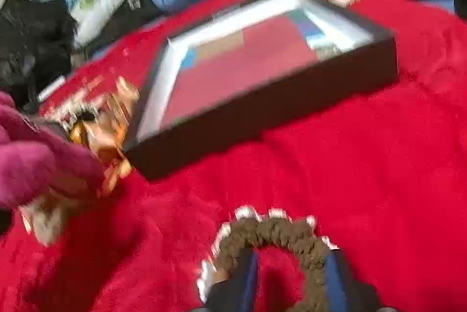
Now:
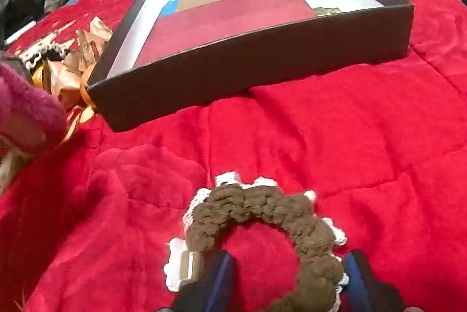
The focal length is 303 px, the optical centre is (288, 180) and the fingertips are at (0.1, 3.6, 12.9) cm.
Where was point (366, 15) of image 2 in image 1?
[356, 53]
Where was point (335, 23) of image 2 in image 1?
[330, 64]
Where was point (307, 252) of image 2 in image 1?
[309, 267]
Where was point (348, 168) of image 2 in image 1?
[345, 194]
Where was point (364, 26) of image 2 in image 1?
[355, 62]
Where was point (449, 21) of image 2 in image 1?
[437, 38]
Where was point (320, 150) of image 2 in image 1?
[321, 182]
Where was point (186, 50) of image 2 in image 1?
[206, 105]
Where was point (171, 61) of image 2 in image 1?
[194, 116]
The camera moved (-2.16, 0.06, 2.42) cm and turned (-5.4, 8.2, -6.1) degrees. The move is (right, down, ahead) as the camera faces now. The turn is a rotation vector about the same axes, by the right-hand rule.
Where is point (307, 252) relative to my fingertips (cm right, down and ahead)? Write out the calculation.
In image 1: (309, 267)
Lens distortion: small
With the camera's turn undone = (309, 267) rotated by (5.4, -8.2, 6.1) degrees = (258, 236)
Shift in x = 258 - 307 = -49 px
Pixels from centre = 258 - 288 = -30 px
Depth = (focal length * move right - pixels from centre * move ahead) / shift = (303 * (-2.16) - (-30) * 2.42) / (-49) = (-654.48 - (-72.6)) / (-49) = -581.88 / (-49) = 11.9 cm
Right of the camera = (x - centre x) * depth / focal length = (307 - 288) * 11.9 / 303 = 0.7 cm
Down from the camera = (y - centre y) * depth / focal length = (252 - 180) * 11.9 / 303 = 2.8 cm
From the fingertips = (right, down, depth) - fingertips = (0.7, 2.8, 11.9) - (0.1, 3.6, 12.9) = (0.6, -0.8, -1.0) cm
Would closing now pinch that exact spot? yes
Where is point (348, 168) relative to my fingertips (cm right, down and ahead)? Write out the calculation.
In image 1: (345, 194)
Lens distortion: small
With the camera's turn undone = (345, 194) rotated by (5.4, -8.2, 6.1) degrees = (301, 169)
Shift in x = 301 - 348 = -47 px
Pixels from centre = 301 - 288 = 13 px
Depth = (focal length * move right - pixels from centre * move ahead) / shift = (303 * (-2.16) - 13 * 2.42) / (-47) = (-654.48 - 31.46) / (-47) = -685.94 / (-47) = 14.6 cm
Right of the camera = (x - centre x) * depth / focal length = (348 - 288) * 14.6 / 303 = 2.9 cm
Down from the camera = (y - centre y) * depth / focal length = (168 - 180) * 14.6 / 303 = -0.6 cm
From the fingertips = (right, down, depth) - fingertips = (2.9, -0.6, 14.6) - (0.1, 3.6, 12.9) = (2.8, -4.2, 1.7) cm
Would closing now pinch that exact spot? no
